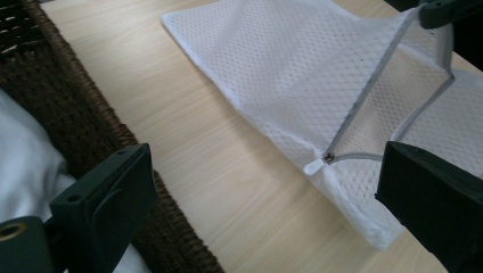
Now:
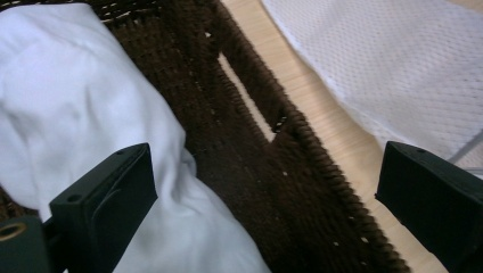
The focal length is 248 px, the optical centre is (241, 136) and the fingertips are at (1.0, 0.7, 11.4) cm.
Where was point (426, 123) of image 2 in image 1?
[305, 119]
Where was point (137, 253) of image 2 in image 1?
out of view
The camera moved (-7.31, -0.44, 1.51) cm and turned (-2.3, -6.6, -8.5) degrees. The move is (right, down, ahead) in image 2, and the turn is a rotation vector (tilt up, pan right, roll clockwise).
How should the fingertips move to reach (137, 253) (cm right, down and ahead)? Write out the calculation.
Match in image 1: out of view, so can't triangulate
Depth by eye ≈ 12.4 cm
Right of the camera = (x - centre x) * depth / focal length = (137 - 241) * 12.4 / 248 = -5.2 cm
Down from the camera = (y - centre y) * depth / focal length = (253 - 136) * 12.4 / 248 = 5.8 cm
Offset = (right, down, depth) - fingertips = (-5.2, 5.8, 12.4) - (1.0, 0.7, 11.4) = (-6.2, 5.1, 1.0) cm
If I closed now, would that point be between the fingertips? no
